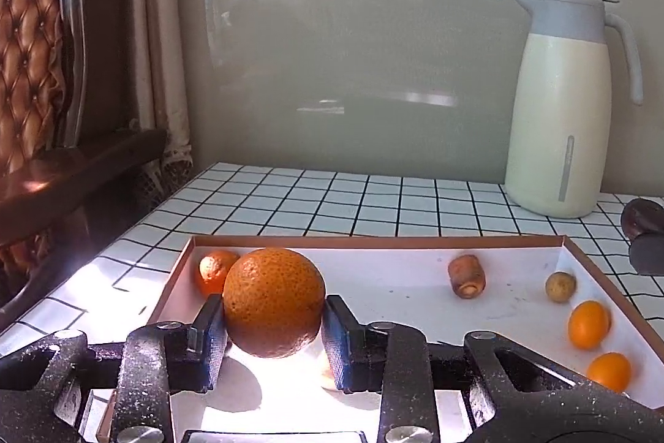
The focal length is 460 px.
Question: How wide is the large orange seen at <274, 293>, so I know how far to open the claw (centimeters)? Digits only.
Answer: 3.1

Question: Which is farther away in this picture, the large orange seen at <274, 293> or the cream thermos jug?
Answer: cream thermos jug

